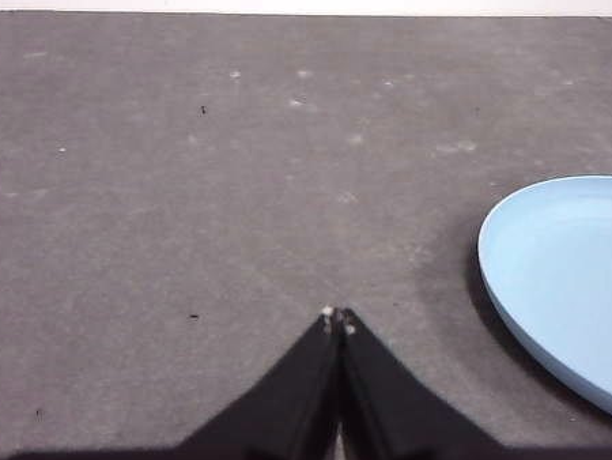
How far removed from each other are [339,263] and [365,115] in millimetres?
208

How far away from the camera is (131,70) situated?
0.58 metres

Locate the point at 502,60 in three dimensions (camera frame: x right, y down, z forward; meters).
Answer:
(0.211, -0.182, 0.648)

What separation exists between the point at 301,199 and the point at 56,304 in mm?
159

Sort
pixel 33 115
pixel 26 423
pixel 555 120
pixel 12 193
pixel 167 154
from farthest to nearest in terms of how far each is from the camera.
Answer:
pixel 555 120, pixel 33 115, pixel 167 154, pixel 12 193, pixel 26 423

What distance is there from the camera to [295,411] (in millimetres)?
89

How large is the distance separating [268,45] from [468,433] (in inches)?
24.41

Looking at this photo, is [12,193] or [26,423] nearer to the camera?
[26,423]

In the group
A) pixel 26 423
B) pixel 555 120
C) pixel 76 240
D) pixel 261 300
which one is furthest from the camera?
pixel 555 120

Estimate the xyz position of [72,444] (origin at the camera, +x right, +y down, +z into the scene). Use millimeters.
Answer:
(-90, 83, 250)

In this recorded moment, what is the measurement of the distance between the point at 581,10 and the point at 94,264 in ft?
2.44

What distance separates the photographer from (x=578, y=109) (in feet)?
1.80

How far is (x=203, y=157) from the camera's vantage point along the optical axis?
1.460 ft

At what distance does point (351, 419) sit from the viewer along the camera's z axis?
105mm

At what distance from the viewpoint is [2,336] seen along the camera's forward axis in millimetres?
296

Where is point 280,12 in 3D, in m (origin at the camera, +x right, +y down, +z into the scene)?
(-0.031, -0.270, 0.760)

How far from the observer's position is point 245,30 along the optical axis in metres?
0.69

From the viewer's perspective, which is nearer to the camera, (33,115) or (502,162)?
(502,162)

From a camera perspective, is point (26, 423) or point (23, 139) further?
point (23, 139)

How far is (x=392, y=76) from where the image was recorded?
59.6 cm

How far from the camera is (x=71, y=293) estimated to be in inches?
12.64

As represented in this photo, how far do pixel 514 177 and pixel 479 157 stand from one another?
0.04m

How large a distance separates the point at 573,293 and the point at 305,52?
40.9 centimetres
